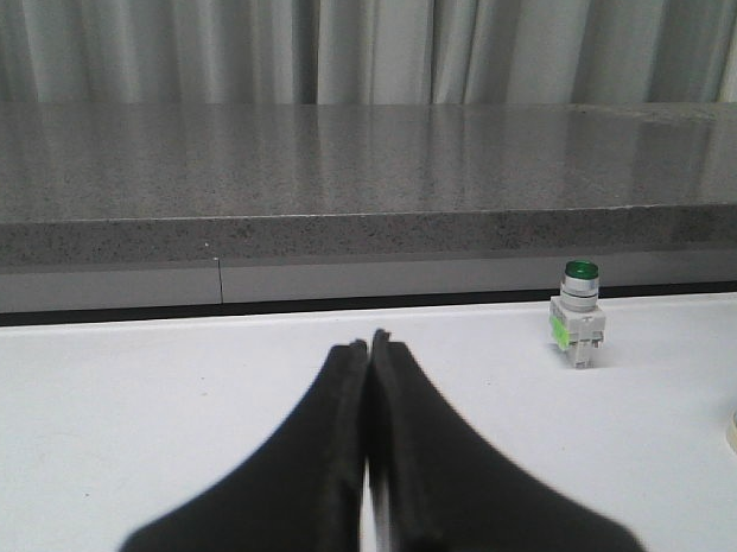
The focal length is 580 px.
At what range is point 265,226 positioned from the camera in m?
0.496

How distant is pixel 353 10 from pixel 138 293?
2.505ft

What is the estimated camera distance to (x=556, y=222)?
527 mm

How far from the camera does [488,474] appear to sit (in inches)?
2.87

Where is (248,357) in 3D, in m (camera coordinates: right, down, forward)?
(-0.096, 0.066, 0.473)

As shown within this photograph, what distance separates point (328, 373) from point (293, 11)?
1.053 metres

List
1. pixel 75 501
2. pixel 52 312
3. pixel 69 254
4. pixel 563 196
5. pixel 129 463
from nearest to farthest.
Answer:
pixel 75 501 < pixel 129 463 < pixel 69 254 < pixel 52 312 < pixel 563 196

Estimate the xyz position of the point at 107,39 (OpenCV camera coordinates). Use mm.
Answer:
(-472, -427, 1040)

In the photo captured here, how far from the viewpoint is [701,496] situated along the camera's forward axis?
0.349 meters

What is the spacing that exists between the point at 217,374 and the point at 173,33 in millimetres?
832

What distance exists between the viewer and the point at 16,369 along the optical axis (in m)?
0.453

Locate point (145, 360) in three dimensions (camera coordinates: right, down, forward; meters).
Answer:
(-0.177, 0.067, 0.468)

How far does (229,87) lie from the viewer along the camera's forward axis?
1093 millimetres

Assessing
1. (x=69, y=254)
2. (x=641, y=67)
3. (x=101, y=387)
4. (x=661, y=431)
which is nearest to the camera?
(x=661, y=431)

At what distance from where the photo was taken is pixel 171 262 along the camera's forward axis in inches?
19.97

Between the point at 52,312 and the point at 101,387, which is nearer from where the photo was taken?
the point at 101,387

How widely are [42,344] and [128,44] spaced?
0.742m

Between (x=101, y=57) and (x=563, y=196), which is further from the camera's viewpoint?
(x=101, y=57)

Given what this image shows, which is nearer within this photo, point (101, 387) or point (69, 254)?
point (101, 387)

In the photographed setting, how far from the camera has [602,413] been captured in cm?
41.6

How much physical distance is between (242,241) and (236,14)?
0.720 metres

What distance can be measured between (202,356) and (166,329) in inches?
2.30

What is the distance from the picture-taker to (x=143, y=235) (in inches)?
19.18
